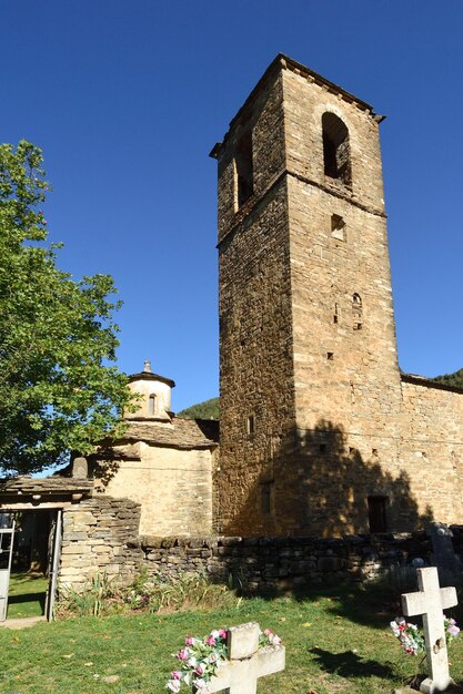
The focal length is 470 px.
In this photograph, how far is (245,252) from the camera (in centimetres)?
1756

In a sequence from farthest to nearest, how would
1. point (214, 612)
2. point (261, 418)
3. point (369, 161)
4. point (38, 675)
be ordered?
point (369, 161)
point (261, 418)
point (214, 612)
point (38, 675)

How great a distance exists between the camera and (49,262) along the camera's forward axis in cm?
1633

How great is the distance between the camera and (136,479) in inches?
637

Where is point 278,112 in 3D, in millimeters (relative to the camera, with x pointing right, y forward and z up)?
(1672, 16938, 8419)

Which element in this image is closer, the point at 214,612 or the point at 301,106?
the point at 214,612

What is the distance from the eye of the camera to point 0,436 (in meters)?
14.0

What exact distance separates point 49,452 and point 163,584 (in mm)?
7281

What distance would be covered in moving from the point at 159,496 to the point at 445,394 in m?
10.9

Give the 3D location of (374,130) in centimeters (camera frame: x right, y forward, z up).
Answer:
(597, 1969, 905)

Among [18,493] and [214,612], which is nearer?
[214,612]

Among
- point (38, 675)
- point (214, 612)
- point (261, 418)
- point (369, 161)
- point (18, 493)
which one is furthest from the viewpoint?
point (369, 161)

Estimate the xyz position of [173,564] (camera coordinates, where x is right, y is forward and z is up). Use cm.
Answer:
(-130, 1063, -491)

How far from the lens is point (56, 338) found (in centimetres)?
1457

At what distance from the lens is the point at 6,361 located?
509 inches

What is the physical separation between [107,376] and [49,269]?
159 inches

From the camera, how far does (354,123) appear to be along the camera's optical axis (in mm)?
19000

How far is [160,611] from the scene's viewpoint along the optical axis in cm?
919

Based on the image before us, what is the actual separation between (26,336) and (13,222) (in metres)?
4.83

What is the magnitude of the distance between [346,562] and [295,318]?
23.1ft

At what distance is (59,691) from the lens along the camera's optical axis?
5.07 m

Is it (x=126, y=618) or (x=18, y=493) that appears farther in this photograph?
(x=18, y=493)

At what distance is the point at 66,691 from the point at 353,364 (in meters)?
12.1
